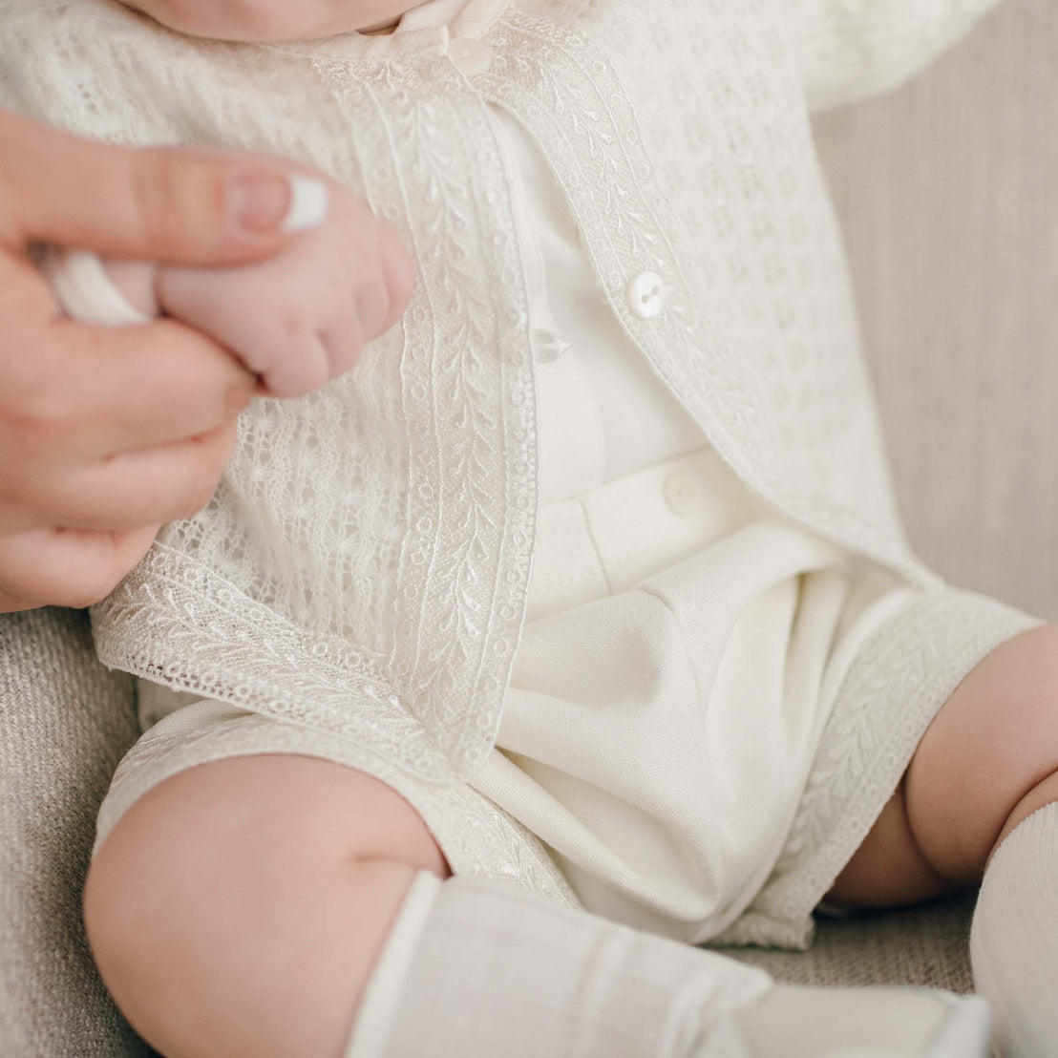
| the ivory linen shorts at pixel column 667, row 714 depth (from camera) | 0.429 metres. |
